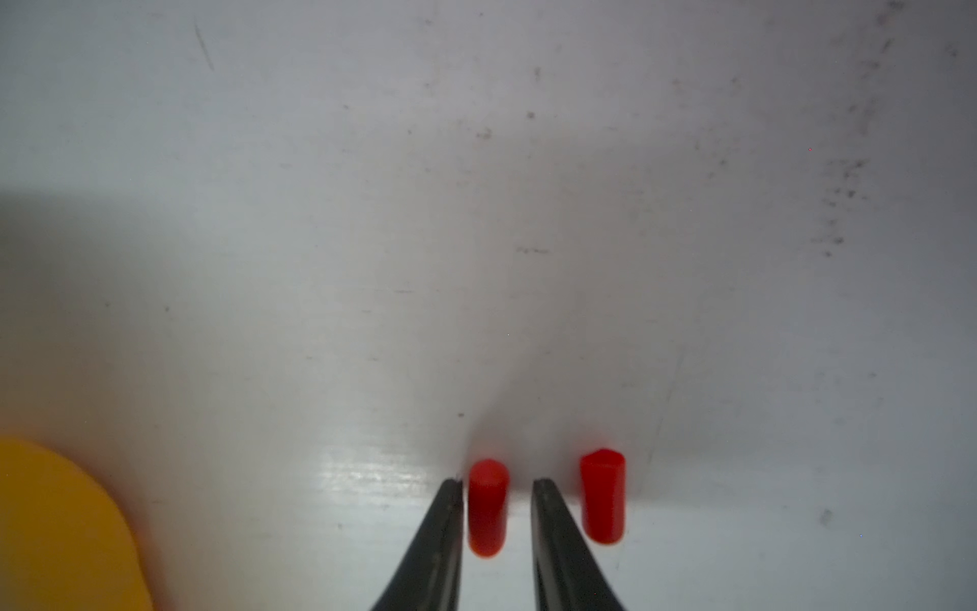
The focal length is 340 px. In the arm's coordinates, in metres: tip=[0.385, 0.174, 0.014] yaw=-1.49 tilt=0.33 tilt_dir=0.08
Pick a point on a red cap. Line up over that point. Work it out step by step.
Red cap: at (602, 465)
Where the gripper would land: (491, 499)
Error right in the picture ≈ 0.031 m
Error up in the picture ≈ 0.009 m
Picture right, in the arm's axes = (cos(yaw), sin(yaw)) = (cos(-1.49), sin(-1.49)) = (0.081, -0.997)
Picture up, in the arm's axes = (-sin(yaw), cos(yaw)) = (0.997, 0.081)
Move = error right × picture right + error up × picture up = 0.031 × (0.081, -0.997) + 0.009 × (0.997, 0.081) = (0.011, -0.030) m
Target = tip + move = (0.385, 0.174) + (0.011, -0.030) = (0.396, 0.144) m
Distance to move = √(0.011² + (-0.030)²) = 0.032 m
Lined up already (within 0.02 m)? 0.032 ≥ 0.02, so no
